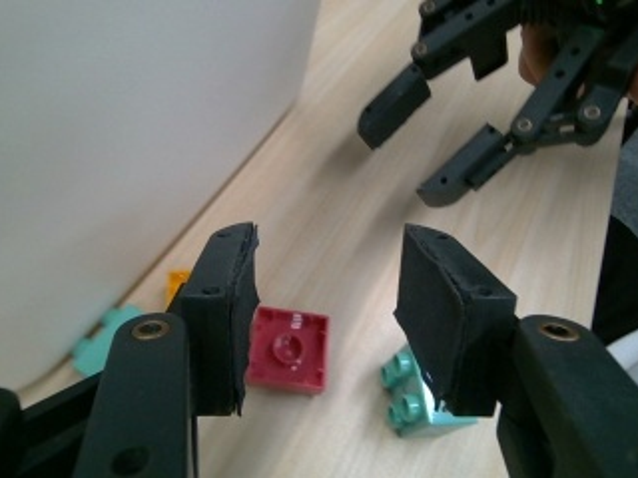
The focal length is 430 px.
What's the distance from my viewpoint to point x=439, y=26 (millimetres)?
roughly 208 millimetres
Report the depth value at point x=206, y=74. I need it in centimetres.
roughly 14.8 centimetres
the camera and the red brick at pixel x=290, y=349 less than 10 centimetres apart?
no
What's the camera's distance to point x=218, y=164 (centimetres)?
roughly 20.0 centimetres
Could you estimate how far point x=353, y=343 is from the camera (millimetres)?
roughly 198 millimetres
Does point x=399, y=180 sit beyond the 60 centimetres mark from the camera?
no
